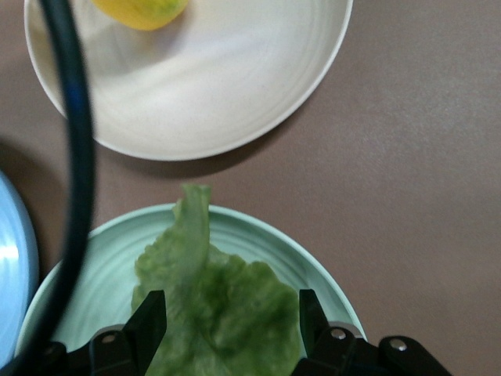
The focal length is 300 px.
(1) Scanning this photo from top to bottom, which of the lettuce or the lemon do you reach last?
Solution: The lettuce
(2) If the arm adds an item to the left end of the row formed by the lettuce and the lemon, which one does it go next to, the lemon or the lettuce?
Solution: The lemon
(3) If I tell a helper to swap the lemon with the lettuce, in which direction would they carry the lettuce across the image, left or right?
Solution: Left
